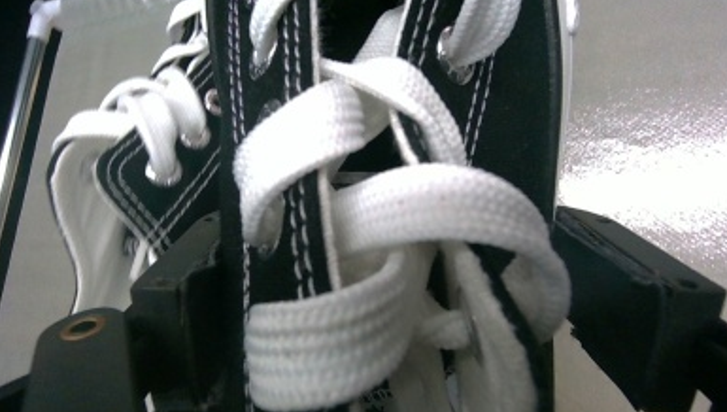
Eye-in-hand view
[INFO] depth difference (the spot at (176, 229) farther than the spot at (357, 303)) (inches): 2.5
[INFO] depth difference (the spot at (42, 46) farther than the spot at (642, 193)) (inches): 5.6
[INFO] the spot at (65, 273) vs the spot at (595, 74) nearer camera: spot at (595, 74)
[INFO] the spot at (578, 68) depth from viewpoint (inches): 6.2
